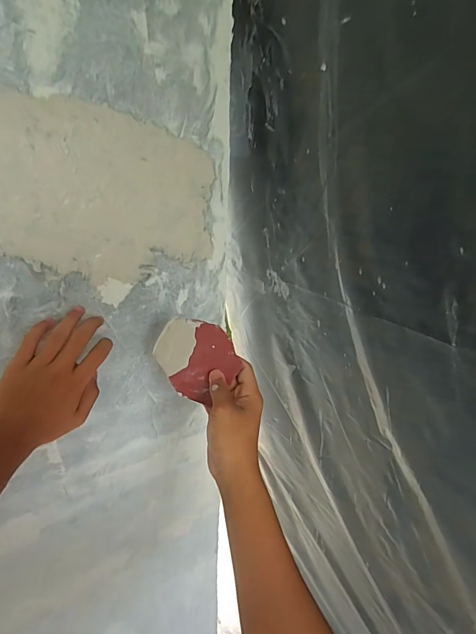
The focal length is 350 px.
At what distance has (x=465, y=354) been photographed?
0.368 metres

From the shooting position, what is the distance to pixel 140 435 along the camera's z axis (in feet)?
1.703

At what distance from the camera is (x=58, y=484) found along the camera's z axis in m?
0.468

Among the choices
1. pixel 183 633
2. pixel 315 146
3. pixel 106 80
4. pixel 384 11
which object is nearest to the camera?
pixel 384 11

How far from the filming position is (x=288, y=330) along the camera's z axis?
0.625 metres

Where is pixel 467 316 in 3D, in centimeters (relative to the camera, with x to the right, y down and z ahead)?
(23.4, 0.0, 35.7)

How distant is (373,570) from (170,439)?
49.8cm

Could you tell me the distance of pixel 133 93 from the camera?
14.81 inches

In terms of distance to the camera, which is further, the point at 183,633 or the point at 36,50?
the point at 183,633

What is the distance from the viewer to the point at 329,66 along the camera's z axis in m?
0.381

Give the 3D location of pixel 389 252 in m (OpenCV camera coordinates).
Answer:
(0.175, -0.074, 0.403)

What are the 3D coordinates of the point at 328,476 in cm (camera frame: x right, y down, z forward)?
(18.0, 32.0, 70.1)

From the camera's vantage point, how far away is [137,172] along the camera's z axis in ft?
1.320

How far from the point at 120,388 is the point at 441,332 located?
402 mm

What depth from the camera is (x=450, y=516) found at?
0.471m

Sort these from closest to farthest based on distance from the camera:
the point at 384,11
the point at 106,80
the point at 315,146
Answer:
the point at 384,11 → the point at 106,80 → the point at 315,146

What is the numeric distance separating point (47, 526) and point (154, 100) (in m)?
0.559

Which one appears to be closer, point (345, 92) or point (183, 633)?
point (345, 92)

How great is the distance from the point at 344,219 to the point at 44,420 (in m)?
0.408

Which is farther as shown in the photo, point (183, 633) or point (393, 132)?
point (183, 633)

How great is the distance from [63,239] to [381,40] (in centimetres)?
37.3

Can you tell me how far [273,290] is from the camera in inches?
24.02

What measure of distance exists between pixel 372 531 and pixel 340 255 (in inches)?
20.65
